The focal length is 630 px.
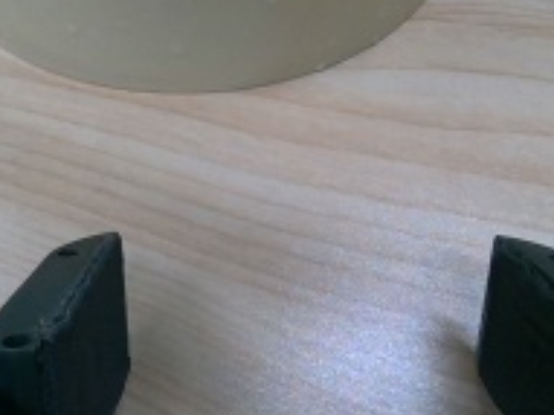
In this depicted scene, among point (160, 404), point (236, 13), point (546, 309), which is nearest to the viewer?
point (546, 309)

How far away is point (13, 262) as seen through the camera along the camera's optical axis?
113 millimetres

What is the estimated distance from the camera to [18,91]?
0.14 metres

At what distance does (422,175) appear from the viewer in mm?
128

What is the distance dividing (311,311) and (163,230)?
0.104 ft

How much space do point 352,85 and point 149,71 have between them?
0.143ft

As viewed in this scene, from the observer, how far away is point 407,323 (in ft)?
0.36

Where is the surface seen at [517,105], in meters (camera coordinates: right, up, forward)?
(0.051, 0.021, 0.139)

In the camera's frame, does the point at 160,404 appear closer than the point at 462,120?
Yes

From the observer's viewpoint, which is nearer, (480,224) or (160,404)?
(160,404)

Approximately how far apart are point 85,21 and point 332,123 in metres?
0.05

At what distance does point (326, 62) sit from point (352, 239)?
0.04m

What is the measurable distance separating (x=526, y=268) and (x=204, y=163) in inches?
2.63

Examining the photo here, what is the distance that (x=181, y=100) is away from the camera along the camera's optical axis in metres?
0.14

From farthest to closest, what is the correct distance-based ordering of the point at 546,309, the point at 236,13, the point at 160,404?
1. the point at 236,13
2. the point at 160,404
3. the point at 546,309

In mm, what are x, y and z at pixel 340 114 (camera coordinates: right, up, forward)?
(13, 19, 136)

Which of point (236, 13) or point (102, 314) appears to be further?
point (236, 13)

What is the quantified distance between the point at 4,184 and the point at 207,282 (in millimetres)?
46

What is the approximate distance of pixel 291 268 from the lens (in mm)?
115

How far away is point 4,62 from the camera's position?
0.463 ft

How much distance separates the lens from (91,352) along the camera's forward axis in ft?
0.25

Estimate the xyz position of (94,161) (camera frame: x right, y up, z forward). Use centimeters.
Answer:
(-3.7, 0.9, 12.7)

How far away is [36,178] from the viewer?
0.406 ft
